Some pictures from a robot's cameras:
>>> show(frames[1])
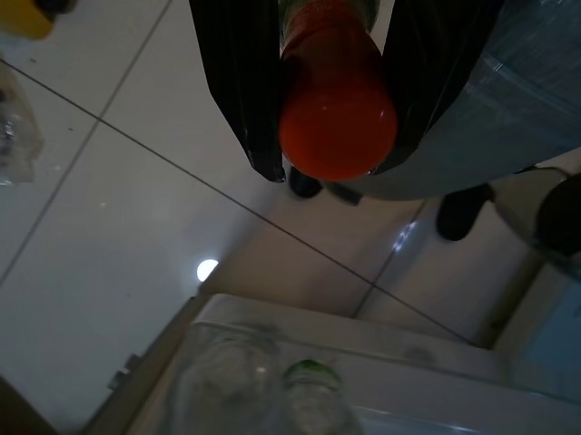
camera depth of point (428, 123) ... 7.9cm
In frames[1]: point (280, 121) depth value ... 7.6cm
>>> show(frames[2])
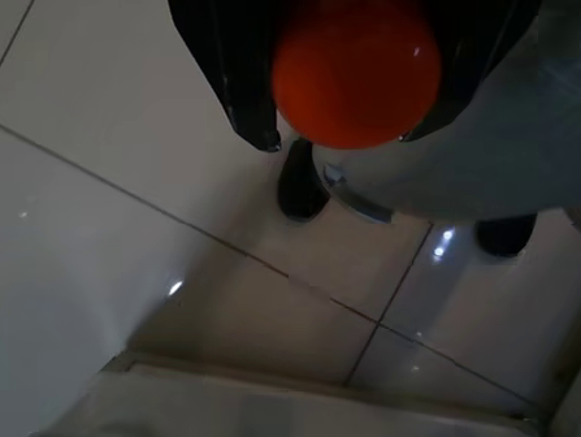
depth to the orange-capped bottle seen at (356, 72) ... 7.2cm
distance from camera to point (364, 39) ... 7.1cm
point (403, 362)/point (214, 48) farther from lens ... Point (403, 362)
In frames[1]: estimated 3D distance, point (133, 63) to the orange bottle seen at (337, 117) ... 63.0cm
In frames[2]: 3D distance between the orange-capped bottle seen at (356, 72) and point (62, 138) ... 56.1cm
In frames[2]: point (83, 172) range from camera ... 57.2cm
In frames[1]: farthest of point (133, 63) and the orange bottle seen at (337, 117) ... Point (133, 63)
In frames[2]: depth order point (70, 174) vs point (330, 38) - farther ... Point (70, 174)
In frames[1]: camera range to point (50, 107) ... 58.6cm
